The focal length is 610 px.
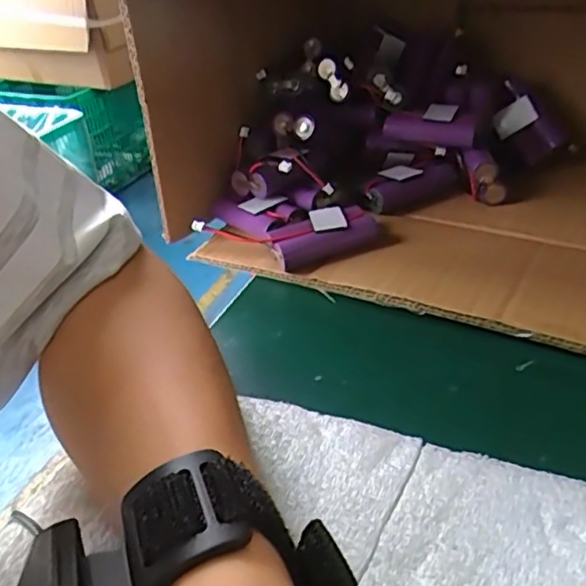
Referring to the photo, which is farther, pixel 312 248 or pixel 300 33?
pixel 300 33

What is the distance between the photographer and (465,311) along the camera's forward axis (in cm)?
32.7

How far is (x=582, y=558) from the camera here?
8.07 inches

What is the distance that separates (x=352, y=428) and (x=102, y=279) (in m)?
0.12

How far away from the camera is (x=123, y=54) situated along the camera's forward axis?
1932mm

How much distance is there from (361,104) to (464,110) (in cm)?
7.4

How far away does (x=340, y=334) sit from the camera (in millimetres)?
366

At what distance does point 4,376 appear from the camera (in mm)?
264

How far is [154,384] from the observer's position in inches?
8.72

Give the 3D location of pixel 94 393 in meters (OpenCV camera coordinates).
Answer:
(-0.078, 0.039, 0.238)

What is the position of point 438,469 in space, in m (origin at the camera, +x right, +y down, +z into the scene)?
(0.057, 0.070, 0.241)

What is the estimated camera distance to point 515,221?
414mm

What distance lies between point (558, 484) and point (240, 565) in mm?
143

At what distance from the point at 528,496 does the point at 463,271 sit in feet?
0.53

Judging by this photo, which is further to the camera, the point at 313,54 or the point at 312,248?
the point at 313,54

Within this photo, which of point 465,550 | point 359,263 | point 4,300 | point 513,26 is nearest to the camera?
point 465,550

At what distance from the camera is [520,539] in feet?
0.70

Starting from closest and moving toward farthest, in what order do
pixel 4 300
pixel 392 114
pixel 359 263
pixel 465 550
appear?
pixel 465 550, pixel 4 300, pixel 359 263, pixel 392 114

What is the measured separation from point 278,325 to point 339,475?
6.39 inches

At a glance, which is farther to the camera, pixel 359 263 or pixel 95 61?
pixel 95 61

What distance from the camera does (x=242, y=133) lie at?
44.9 centimetres

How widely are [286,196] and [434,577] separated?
284 millimetres

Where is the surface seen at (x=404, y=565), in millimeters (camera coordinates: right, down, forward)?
(38, 93, 208)
